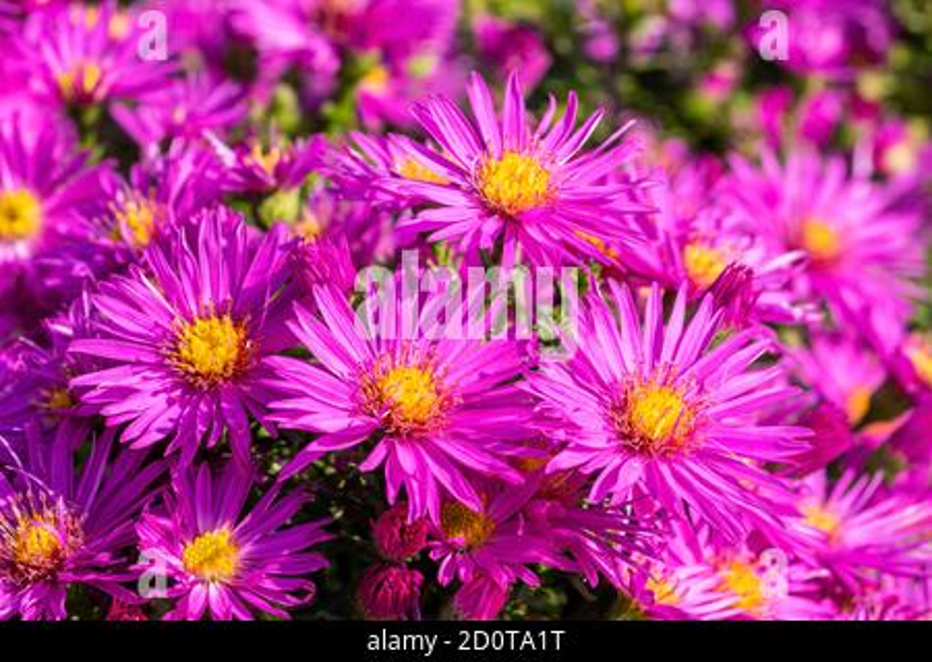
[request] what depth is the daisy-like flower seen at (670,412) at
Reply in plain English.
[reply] Roughly 23.2 cm from the viewpoint.
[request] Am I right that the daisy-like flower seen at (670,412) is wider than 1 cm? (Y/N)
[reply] Y.
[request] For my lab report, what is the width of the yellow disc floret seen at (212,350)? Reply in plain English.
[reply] Close to 1.0 cm.
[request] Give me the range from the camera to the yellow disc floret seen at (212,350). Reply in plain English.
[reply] Roughly 23.4 cm from the viewpoint.
